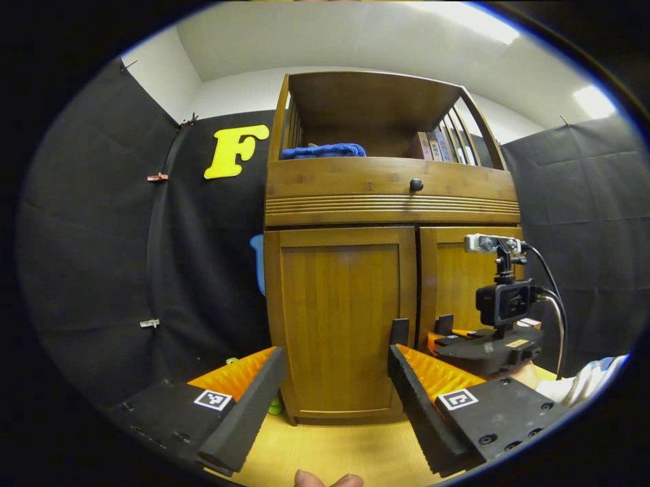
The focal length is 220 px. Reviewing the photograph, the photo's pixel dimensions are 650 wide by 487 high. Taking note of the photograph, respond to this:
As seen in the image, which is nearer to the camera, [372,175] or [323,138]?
[372,175]

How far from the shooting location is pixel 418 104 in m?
0.606

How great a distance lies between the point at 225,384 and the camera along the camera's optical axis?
84mm

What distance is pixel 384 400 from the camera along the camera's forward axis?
37.4 cm

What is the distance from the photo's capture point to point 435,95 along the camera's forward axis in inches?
20.88

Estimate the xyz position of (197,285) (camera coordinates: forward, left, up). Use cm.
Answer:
(77.9, 53.5, -19.3)

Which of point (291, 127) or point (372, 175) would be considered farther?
point (291, 127)

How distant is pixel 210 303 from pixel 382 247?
74.5cm

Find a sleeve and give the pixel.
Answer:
(588, 382)

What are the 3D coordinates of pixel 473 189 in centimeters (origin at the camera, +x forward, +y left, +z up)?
(38.2, -32.5, 13.9)

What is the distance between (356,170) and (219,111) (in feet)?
3.734

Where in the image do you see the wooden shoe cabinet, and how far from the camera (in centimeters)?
(337, 203), 39.8 centimeters

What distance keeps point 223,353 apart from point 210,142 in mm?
1106

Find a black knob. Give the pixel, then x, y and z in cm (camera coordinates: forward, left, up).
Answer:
(416,184), at (37.6, -17.5, 13.0)

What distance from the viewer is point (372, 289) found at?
0.391 metres

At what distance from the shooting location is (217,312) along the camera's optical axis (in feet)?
2.540

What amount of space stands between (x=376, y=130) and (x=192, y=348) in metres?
1.377

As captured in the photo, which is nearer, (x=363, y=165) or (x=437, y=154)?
(x=363, y=165)

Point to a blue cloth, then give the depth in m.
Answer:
(323,150), 0.462 m

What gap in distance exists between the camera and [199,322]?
0.762 meters

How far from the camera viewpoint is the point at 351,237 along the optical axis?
0.391 metres
